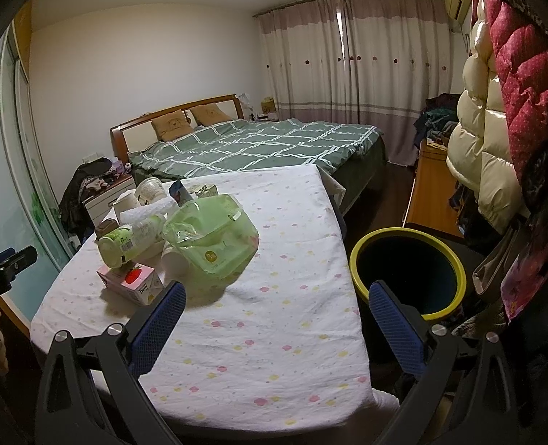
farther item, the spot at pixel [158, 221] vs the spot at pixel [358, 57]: The spot at pixel [358, 57].
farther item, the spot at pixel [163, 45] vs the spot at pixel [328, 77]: The spot at pixel [328, 77].
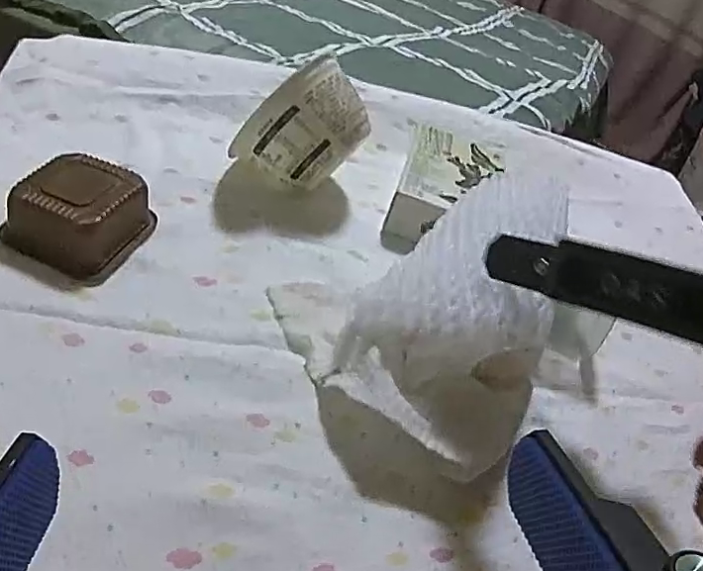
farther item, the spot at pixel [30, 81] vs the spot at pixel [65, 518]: The spot at pixel [30, 81].
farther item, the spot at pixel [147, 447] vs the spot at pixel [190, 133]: The spot at pixel [190, 133].
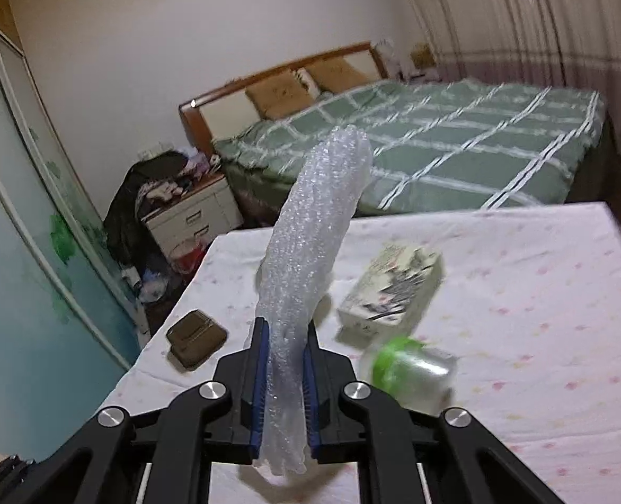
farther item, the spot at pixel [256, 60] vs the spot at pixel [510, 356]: The spot at pixel [256, 60].
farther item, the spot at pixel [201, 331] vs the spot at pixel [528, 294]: The spot at pixel [201, 331].
